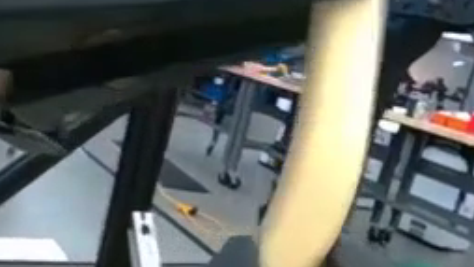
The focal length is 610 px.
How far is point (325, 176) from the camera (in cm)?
9.8
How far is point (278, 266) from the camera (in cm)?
9.9
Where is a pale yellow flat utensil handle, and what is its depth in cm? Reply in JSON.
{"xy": [320, 131], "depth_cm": 9.8}
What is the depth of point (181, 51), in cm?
12.2
